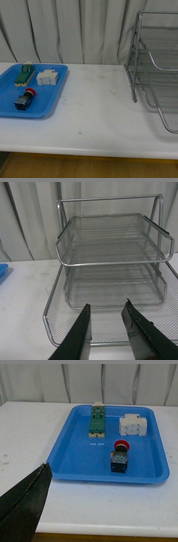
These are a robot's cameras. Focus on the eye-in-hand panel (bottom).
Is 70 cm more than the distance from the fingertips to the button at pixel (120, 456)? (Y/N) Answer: Y
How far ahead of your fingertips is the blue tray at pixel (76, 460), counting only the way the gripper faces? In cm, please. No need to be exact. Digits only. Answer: 30
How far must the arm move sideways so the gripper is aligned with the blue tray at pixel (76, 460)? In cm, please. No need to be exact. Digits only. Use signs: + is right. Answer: -9
